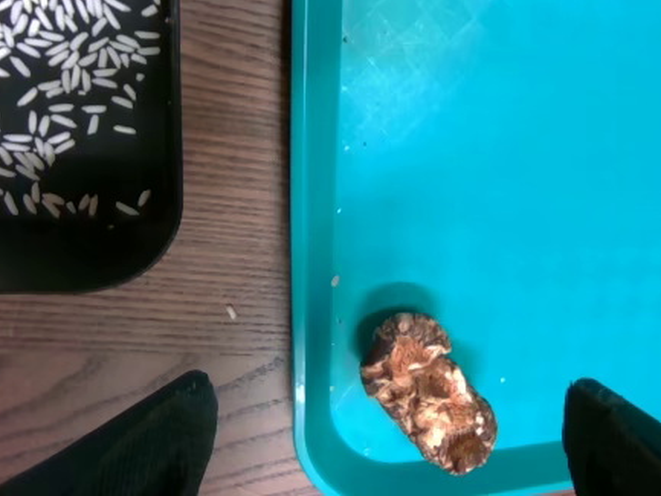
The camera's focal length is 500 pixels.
Operator: Suppose the black tray seen at <2, 254> and a cup placed at the exact middle of the image trade positions. Which way does the cup travel, right or left?
Robot: left
Operator: If x were measured leftward from the right edge, which of the teal tray seen at <585, 113> and the image centre would have the higher x, the object or the centre?
Robot: the centre
Operator: Assuming x increases rightward, does the teal tray seen at <585, 113> have a smaller x-coordinate than the image's centre pixel?
Robot: no
